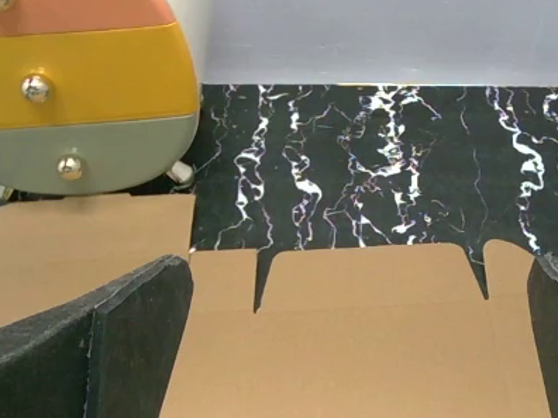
Operator: Which object has the greater depth, the spot at pixel <329, 338> or the spot at pixel <79, 235>?
Robot: Probably the spot at pixel <79, 235>.
Operator: At what distance from the camera does the spot at pixel <286, 65> appear? No need to be exact.
Robot: It's about 719 millimetres away.
Operator: The spot at pixel <420, 190> is further than the spot at pixel <143, 285> by how much? No need to be exact.
Robot: It's 432 millimetres deeper.
Operator: How far off is the spot at pixel <130, 379> from whoever took this picture? No need to be exact.
Robot: Roughly 122 millimetres from the viewpoint.
Operator: Distance of the spot at pixel <120, 206> from the lens? No need to be exact.
Robot: 579 millimetres from the camera.
Operator: Between the spot at pixel <329, 338> and the spot at pixel <286, 65>, how far is it? No need to be exact.
Robot: About 371 millimetres, straight-line.
